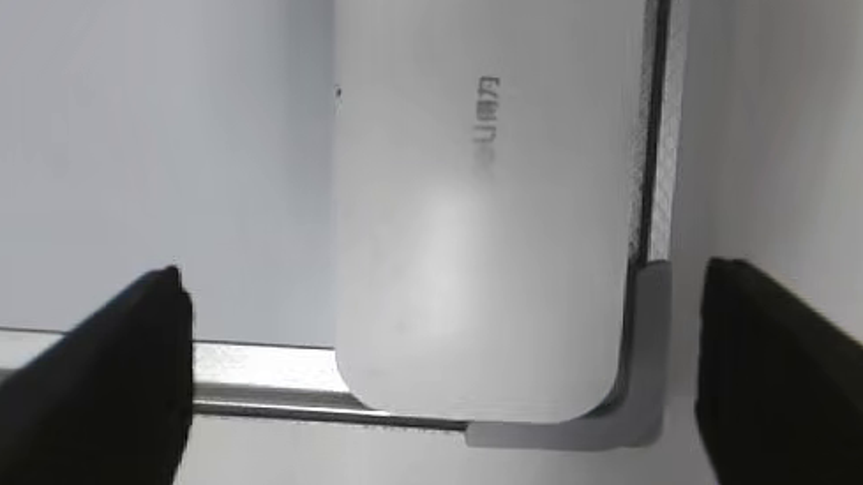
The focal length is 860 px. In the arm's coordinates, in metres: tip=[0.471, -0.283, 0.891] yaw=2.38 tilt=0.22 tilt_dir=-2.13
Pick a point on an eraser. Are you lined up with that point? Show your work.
Eraser: at (489, 103)
Where the gripper would land: (449, 197)
Gap right in the picture ≈ 0.008 m
Gap up in the picture ≈ 0.020 m
Picture right, in the arm's axes = (cos(yaw), sin(yaw)) = (cos(2.38), sin(2.38)) = (-0.724, 0.690)
Picture up, in the arm's axes = (-sin(yaw), cos(yaw)) = (-0.690, -0.724)
Move = gap right × picture right + gap up × picture up = 0.008 × (-0.724, 0.690) + 0.020 × (-0.690, -0.724) = (-0.020, -0.009) m
Goal = tip + move = (0.471, -0.283) + (-0.020, -0.009) = (0.451, -0.292) m
Length of the move = √((-0.020)² + (-0.009)²) = 0.022 m
Lined up (within 0.02 m)? 0.022 ≥ 0.02, so no
